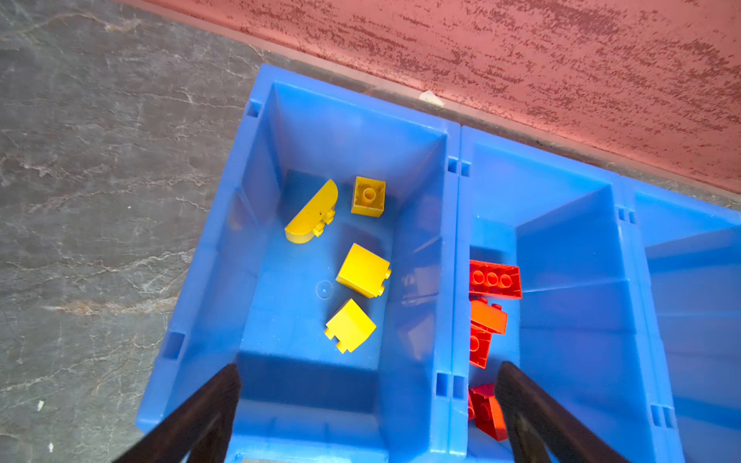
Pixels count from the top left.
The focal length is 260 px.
Query: The yellow lego at (351, 325) width? Reply in plain English.
Result: I'd say 1.3 inches.
Query: Is it the yellow lego at (351, 325) or the red lego at (495, 278) that's closer to the camera? Reply in plain English.
Result: Looks like the yellow lego.
Query: Please report the distance between the lens and the yellow brick at (364, 274). Reply in plain English.
Result: Estimated at 9.2 inches.
Query: Looking at the yellow brick at (364, 274), how wide is it? Reply in plain English.
Result: roughly 1.6 inches
